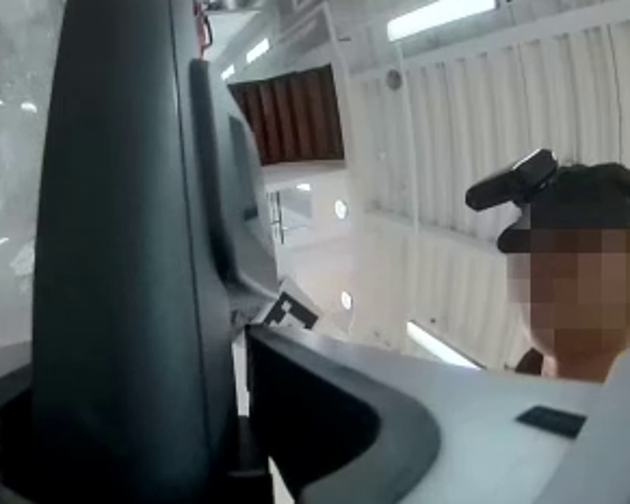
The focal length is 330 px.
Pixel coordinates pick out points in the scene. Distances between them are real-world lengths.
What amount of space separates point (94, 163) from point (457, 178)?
3.604 m

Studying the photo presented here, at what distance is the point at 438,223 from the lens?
3.699 meters

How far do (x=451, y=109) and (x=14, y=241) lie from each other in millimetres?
3495

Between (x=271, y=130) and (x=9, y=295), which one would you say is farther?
(x=271, y=130)

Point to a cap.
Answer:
(600, 197)

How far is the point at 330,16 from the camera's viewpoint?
3.524 meters

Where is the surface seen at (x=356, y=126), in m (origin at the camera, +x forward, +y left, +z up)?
(4.059, -0.573, 1.509)

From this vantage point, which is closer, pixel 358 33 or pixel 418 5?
pixel 418 5

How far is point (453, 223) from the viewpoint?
3.513 m

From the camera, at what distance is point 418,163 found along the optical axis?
3.662 meters

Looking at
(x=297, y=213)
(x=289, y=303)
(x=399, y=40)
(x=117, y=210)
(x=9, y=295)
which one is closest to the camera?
(x=117, y=210)

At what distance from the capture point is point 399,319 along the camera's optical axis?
185.60 inches

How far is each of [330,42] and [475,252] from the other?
2.889 metres

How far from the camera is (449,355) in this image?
3870mm

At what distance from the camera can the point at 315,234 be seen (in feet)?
16.400

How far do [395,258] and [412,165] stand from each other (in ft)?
4.471

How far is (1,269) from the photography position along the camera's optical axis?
203 mm

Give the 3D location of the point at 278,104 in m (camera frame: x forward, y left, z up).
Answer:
(4.649, 0.445, 2.176)
